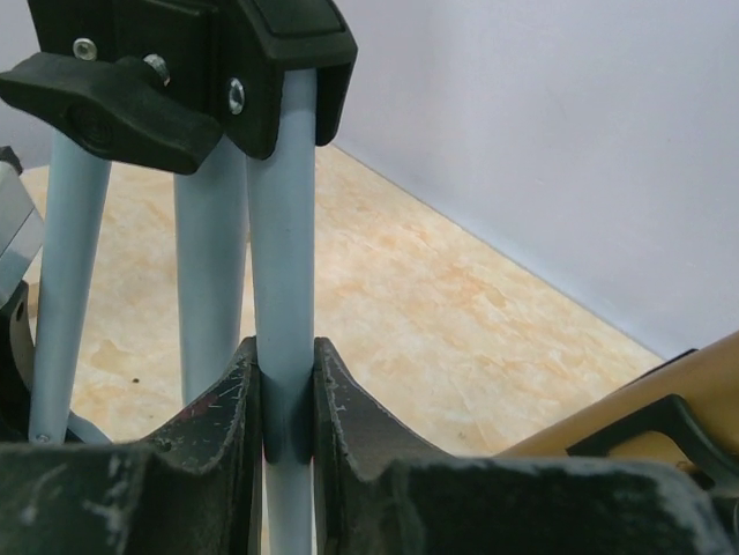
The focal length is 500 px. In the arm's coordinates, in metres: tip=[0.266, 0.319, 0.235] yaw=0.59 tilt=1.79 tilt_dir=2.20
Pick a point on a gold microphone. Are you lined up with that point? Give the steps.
Gold microphone: at (694, 382)
Where the gripper would land if lowered straight down: (293, 349)
Gap right in the picture ≈ 0.116 m
Gap up in the picture ≈ -0.010 m
Picture right, in the arm's axes = (cos(yaw), sin(yaw)) = (cos(0.59), sin(0.59)) = (0.831, 0.556)
Picture up, in the arm's axes = (-sin(yaw), cos(yaw)) = (-0.556, 0.831)
Move = gap right · picture right + gap up · picture up = 0.116 · (0.831, 0.556) + (-0.010) · (-0.556, 0.831) = (0.102, 0.056) m
New position = tip + move = (0.266, 0.319) + (0.102, 0.056) = (0.368, 0.375) m
Length of the move = √(0.102² + 0.056²) = 0.116 m
Lined up (within 0.02 m)? 0.116 ≥ 0.02, so no
